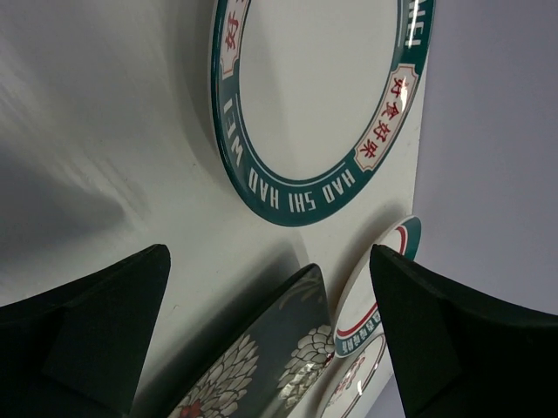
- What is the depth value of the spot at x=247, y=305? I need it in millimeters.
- About 257 mm
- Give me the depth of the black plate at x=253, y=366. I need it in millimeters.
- About 286 mm
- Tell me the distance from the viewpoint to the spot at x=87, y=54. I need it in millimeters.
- About 119 mm
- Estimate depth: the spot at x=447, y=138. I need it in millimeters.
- About 367 mm
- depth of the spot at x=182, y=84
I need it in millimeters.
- About 149 mm
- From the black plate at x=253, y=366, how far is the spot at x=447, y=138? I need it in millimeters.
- About 304 mm
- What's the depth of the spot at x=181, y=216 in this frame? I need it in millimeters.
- About 178 mm
